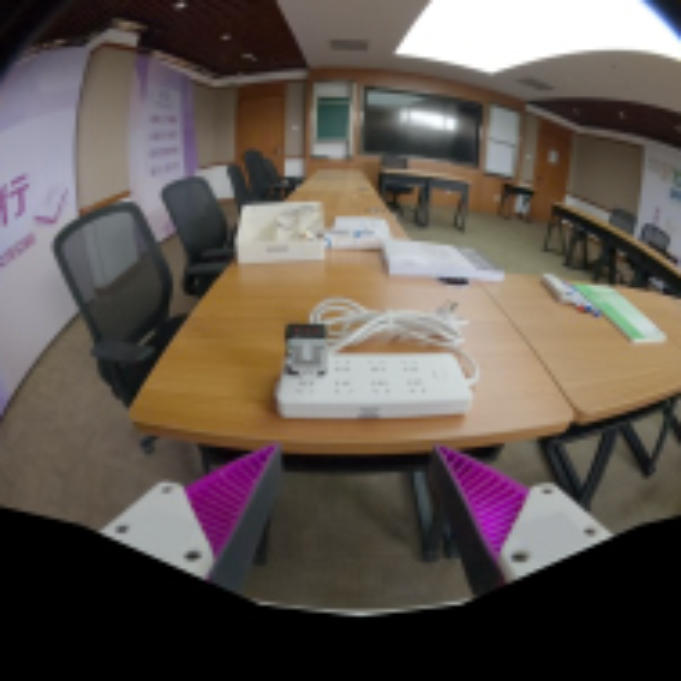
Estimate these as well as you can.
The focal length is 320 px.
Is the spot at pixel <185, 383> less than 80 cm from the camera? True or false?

true

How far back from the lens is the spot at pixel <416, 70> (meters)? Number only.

3.704

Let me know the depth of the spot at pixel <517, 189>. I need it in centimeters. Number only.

495.3

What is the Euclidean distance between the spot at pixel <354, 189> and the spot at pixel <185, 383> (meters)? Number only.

1.787

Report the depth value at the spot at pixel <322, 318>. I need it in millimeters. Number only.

478

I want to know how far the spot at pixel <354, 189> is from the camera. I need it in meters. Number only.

1.828

